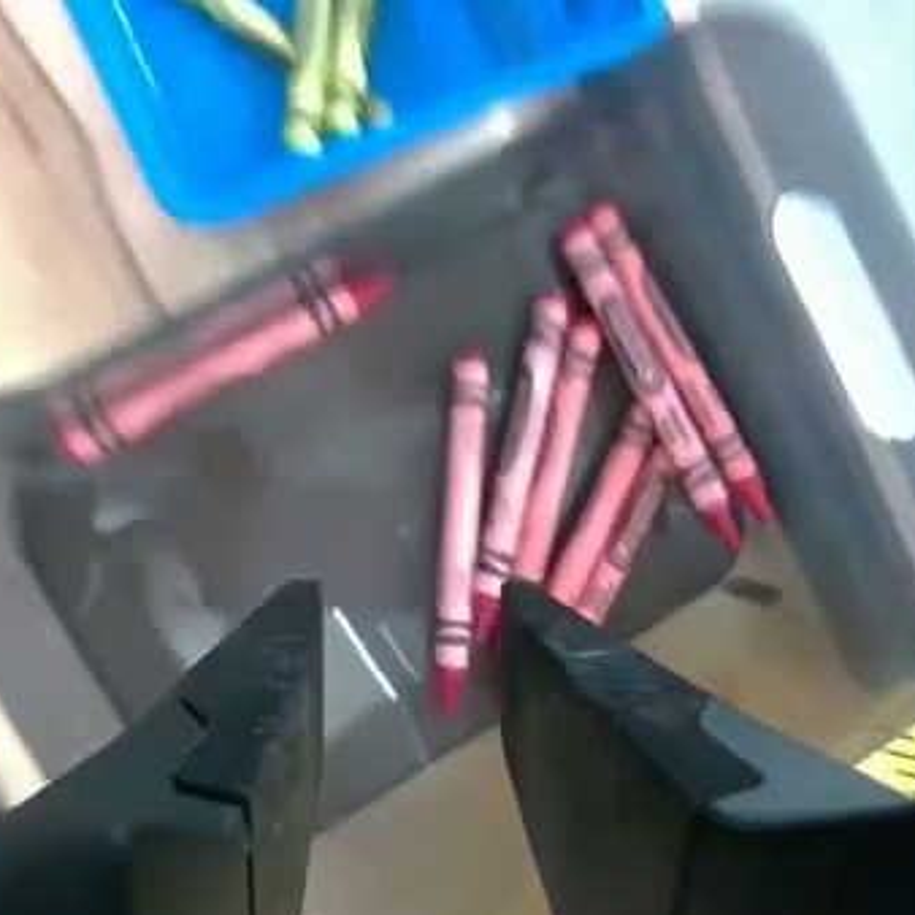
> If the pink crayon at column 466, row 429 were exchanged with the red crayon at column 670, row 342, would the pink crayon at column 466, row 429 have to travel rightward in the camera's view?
yes
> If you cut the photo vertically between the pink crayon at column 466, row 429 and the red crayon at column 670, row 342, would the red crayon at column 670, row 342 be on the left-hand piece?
no
